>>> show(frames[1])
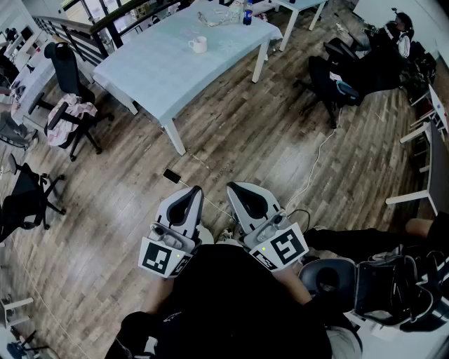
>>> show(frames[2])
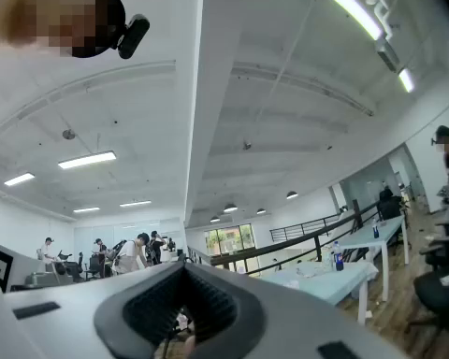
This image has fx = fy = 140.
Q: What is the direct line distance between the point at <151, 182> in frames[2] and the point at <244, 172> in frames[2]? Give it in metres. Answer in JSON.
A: {"value_m": 3.74}
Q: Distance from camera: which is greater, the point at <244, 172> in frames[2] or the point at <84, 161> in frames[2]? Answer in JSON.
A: {"value": "point at <244, 172> in frames[2]"}
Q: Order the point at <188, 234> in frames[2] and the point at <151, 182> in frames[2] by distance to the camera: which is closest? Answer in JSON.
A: {"value": "point at <151, 182> in frames[2]"}
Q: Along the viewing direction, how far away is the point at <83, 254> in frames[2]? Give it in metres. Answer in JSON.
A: {"value_m": 3.35}
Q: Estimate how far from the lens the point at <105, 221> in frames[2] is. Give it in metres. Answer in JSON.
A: {"value_m": 4.35}
